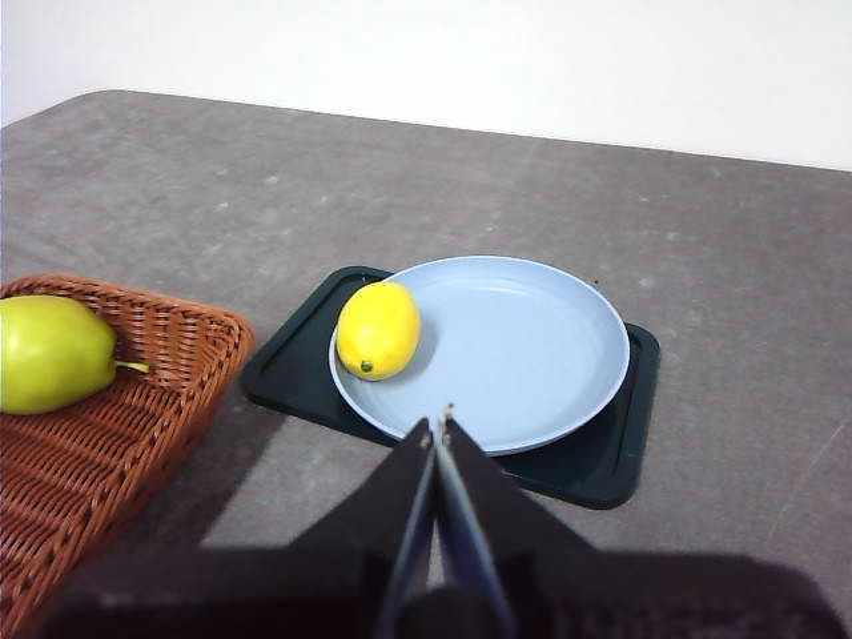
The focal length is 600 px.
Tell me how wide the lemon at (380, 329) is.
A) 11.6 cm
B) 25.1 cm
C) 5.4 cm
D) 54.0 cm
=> C) 5.4 cm
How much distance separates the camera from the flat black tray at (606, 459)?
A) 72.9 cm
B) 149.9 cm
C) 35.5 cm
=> C) 35.5 cm
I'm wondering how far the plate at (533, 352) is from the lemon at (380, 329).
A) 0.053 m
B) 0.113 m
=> B) 0.113 m
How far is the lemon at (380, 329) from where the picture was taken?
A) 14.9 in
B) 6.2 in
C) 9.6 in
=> A) 14.9 in
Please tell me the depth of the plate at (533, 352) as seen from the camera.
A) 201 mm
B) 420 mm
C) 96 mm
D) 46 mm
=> B) 420 mm
